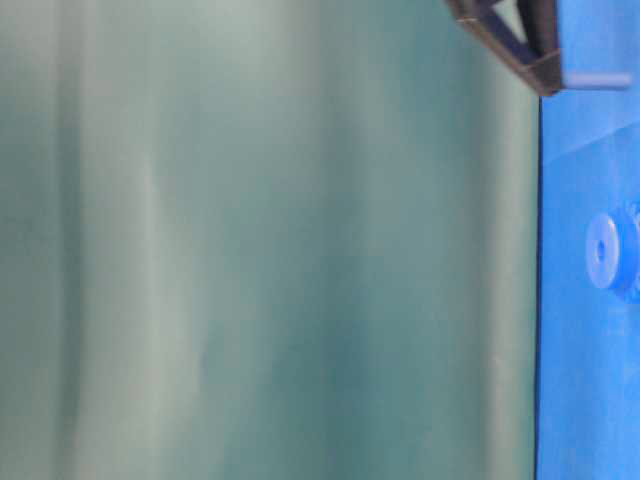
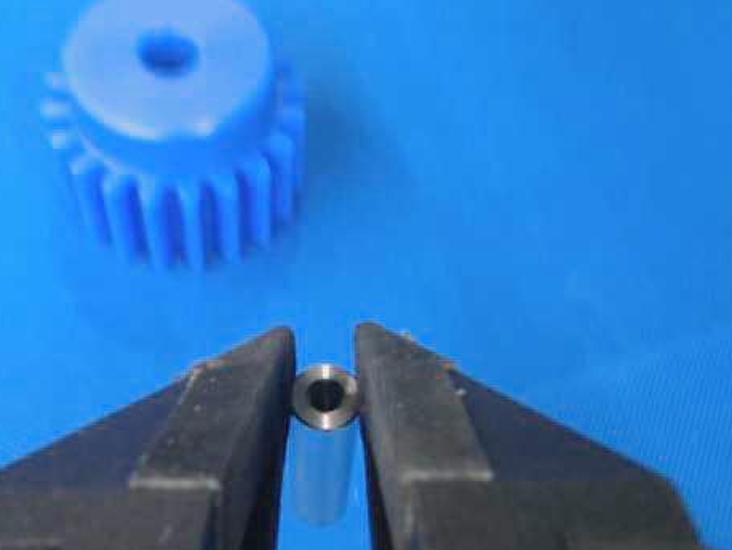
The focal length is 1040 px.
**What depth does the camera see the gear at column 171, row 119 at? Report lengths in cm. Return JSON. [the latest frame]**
{"value_cm": 23.1}

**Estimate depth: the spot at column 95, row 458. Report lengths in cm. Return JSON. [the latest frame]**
{"value_cm": 10.1}

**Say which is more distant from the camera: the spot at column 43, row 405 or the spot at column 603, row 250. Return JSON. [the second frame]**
{"value": "spot at column 603, row 250"}

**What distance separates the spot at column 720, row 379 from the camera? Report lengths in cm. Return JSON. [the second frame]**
{"value_cm": 25.7}

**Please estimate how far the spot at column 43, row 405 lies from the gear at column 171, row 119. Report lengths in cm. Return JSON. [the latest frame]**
{"value_cm": 7.3}

